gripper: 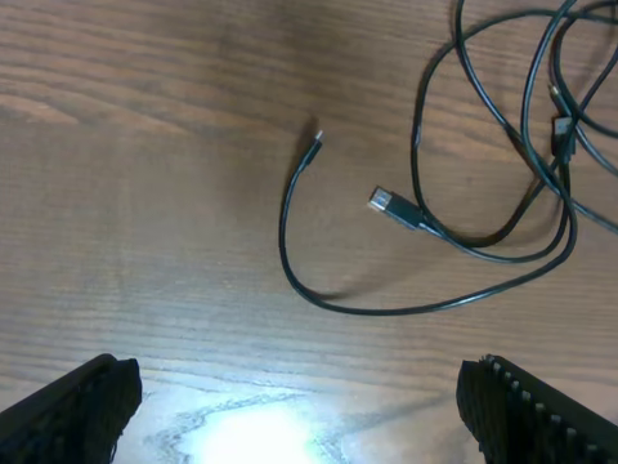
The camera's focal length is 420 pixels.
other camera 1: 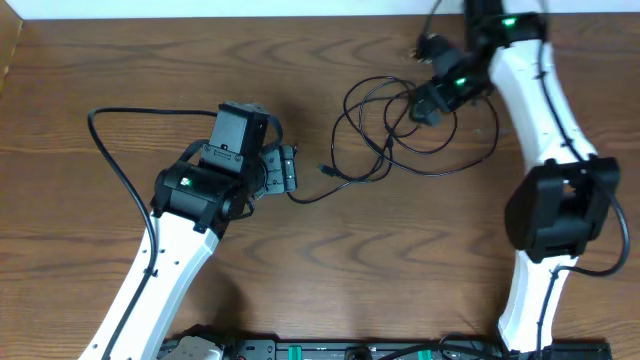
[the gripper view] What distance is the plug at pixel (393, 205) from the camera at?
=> 313 mm
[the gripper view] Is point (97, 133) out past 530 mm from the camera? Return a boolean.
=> false
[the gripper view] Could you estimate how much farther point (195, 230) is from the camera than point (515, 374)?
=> 210 mm
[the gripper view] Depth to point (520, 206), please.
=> 332 mm
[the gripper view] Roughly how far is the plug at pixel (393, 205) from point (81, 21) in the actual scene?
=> 259 mm
